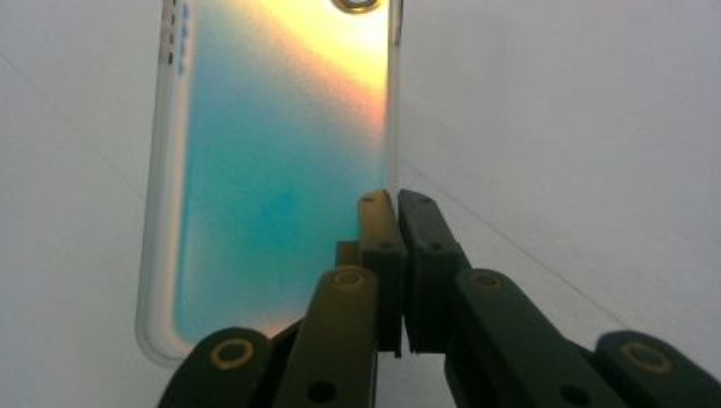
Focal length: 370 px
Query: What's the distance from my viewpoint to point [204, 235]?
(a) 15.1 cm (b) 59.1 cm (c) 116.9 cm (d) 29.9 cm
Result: a
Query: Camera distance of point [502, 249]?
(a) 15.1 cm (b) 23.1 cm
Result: a
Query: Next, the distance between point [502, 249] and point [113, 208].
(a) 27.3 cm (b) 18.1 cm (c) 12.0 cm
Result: b
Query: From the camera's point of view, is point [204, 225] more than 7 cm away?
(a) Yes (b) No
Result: a
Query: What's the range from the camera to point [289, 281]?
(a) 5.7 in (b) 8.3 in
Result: a
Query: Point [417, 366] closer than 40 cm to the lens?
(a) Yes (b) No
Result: a
